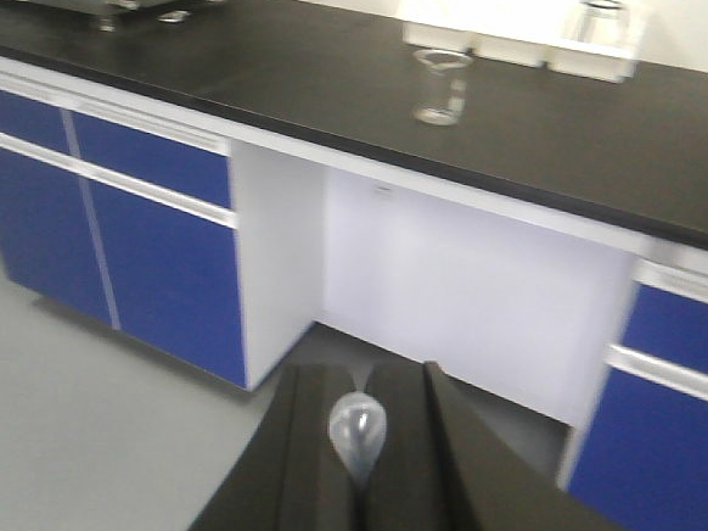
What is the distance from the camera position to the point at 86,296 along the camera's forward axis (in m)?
1.405

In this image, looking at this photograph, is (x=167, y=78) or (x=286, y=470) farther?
(x=167, y=78)

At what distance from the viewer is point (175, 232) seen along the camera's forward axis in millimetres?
1155

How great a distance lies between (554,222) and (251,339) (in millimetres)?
693

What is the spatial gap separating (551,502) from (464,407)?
0.025m

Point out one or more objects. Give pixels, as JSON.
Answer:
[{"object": "clear pipette bulb", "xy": [355, 436]}]

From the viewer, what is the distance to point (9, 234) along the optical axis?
55.92 inches

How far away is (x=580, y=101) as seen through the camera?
102.6cm

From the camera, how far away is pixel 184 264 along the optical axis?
1193 millimetres

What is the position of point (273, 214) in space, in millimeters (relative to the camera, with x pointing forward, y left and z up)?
(1176, 158, 99)

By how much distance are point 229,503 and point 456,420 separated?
0.036m

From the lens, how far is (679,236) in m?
0.715

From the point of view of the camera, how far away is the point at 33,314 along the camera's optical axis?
1573mm

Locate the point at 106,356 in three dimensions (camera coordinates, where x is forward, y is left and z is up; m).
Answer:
(1.465, 0.594, -0.217)

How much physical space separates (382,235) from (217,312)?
0.394 meters

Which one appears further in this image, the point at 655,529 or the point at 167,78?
the point at 167,78

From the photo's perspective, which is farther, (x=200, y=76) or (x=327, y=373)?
(x=200, y=76)

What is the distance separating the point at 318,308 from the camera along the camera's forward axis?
1.504m
